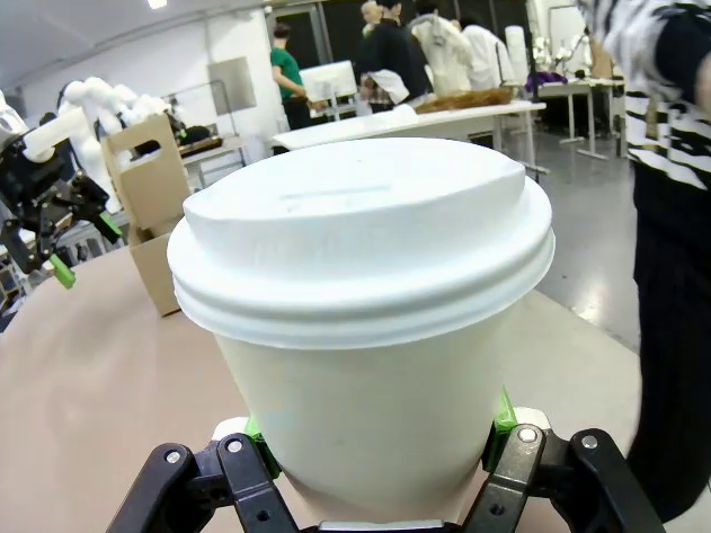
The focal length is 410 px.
**What depth would a depth sensor at the camera report for the spot at pixel (x=81, y=451)? Reply in plain English.**
From the lens, the spot at pixel (x=81, y=451) is about 0.27 metres away.

**Which has the larger distance to the camera, the spot at pixel (x=83, y=32) or the spot at pixel (x=252, y=123)? Reply in plain English.**
Between the spot at pixel (x=83, y=32) and the spot at pixel (x=252, y=123), the more distant from the lens is the spot at pixel (x=252, y=123).

**In this picture, how far from the camera is the spot at pixel (x=63, y=74)? Reply in plain English.**
Judging by eye, the spot at pixel (x=63, y=74) is 4.32 metres from the camera.

